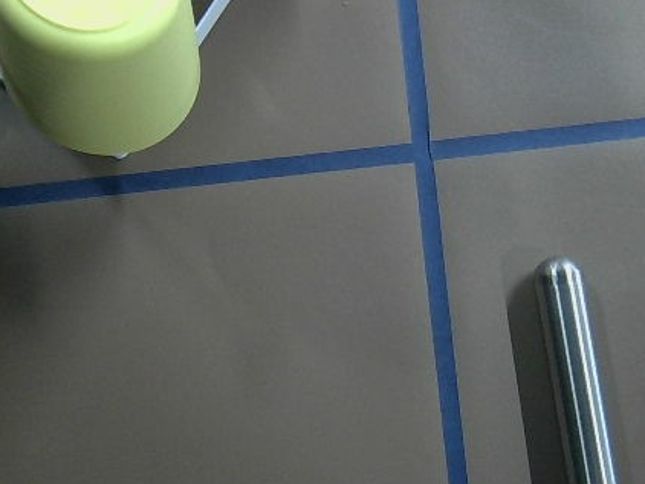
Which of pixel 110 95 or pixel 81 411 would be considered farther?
pixel 81 411

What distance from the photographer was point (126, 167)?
367 mm

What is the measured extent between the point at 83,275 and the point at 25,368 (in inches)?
2.19

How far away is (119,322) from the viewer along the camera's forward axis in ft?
1.184

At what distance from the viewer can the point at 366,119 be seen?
36.4cm

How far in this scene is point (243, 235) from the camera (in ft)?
1.188

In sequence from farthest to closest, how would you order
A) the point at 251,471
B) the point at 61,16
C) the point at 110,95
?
the point at 251,471
the point at 110,95
the point at 61,16

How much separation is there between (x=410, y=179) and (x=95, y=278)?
0.167 meters

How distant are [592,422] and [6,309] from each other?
11.65 inches

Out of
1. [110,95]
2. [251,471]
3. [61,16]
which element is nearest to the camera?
[61,16]

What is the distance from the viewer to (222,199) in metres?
0.364

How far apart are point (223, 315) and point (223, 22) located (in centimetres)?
14.9

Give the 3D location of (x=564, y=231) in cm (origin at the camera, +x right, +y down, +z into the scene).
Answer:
(12.2, -0.5, 35.7)

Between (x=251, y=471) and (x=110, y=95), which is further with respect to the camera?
(x=251, y=471)

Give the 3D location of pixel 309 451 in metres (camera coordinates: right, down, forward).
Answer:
(-0.007, 0.106, 0.353)

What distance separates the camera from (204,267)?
0.362 m

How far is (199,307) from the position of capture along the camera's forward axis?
36.0 centimetres

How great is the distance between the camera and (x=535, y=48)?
36.4 cm

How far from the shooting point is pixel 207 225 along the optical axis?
363mm

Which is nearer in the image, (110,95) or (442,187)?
(110,95)

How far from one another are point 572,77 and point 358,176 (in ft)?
0.389

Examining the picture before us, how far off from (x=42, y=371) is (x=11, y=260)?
0.059m

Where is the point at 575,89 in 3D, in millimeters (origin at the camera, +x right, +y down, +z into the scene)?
(127, -77, 362)
